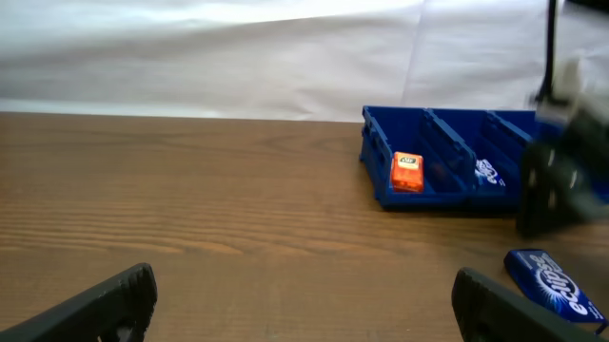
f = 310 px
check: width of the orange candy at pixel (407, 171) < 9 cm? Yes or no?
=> Yes
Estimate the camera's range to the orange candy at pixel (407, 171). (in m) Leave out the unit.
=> 0.387
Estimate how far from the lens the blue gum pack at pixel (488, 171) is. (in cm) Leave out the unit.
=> 41.6
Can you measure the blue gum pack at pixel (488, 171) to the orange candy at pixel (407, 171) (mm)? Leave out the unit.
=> 124
